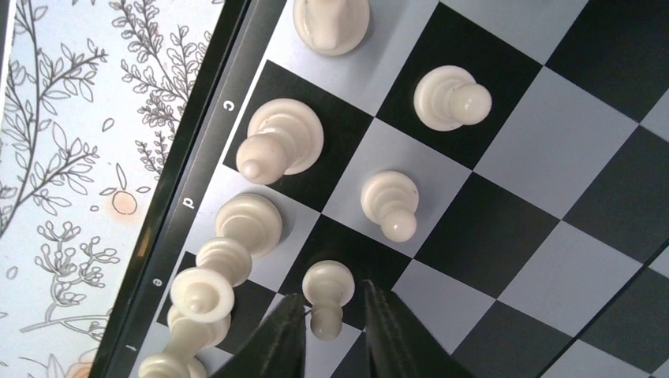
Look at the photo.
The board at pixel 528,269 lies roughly 5.9 cm from the fingertips.
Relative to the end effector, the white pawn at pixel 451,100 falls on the right.
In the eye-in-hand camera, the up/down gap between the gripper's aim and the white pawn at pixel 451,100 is 5.8 cm up.
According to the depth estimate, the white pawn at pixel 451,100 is 7.1 cm from the camera.
